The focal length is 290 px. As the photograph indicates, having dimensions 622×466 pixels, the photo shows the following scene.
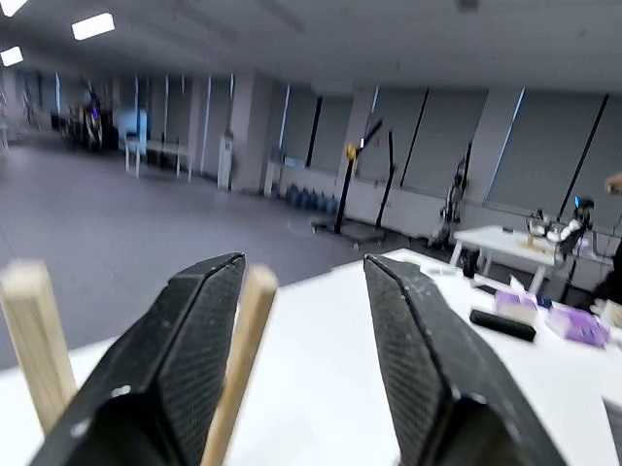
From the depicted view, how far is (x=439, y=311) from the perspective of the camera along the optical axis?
0.063 meters

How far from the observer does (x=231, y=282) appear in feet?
0.288

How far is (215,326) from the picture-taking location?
2.94 inches

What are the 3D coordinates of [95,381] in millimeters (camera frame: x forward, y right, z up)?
(52, -38, -23)

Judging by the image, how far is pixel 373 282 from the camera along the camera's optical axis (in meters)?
0.088

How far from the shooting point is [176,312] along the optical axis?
2.46 inches

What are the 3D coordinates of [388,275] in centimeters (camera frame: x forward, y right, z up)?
(7.6, 2.0, -0.7)

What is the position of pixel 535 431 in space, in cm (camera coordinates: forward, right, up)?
(4.6, 3.5, -2.8)

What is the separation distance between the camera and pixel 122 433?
0.164ft

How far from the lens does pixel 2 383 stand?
1.175ft

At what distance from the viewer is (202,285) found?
70mm

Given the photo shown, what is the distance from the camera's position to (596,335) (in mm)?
870
